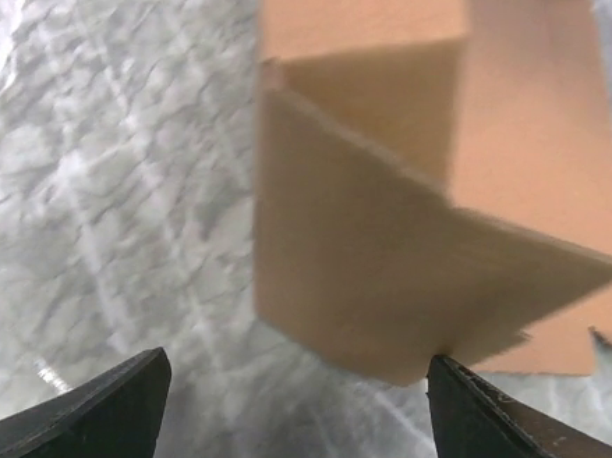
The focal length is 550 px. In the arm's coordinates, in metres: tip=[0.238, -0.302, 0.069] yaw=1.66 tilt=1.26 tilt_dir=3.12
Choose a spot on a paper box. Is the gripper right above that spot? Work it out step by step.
Paper box: at (438, 203)
Spot straight below the gripper: (253, 399)
Gap right in the picture ≈ 0.003 m
Gap up in the picture ≈ 0.012 m
Picture right, in the arm's axes = (cos(yaw), sin(yaw)) = (cos(1.66), sin(1.66)) = (-0.089, 0.996)
Picture up, in the arm's axes = (-sin(yaw), cos(yaw)) = (-0.996, -0.089)
Move = gap right * picture right + gap up * picture up = 0.003 * (-0.089, 0.996) + 0.012 * (-0.996, -0.089) = (-0.012, 0.002) m
New position = tip + move = (0.238, -0.302) + (-0.012, 0.002) = (0.226, -0.300) m
Distance to move = sqrt((-0.012)^2 + 0.002^2) = 0.012 m
Lined up (within 0.02 m)? 0.012 < 0.02, so yes
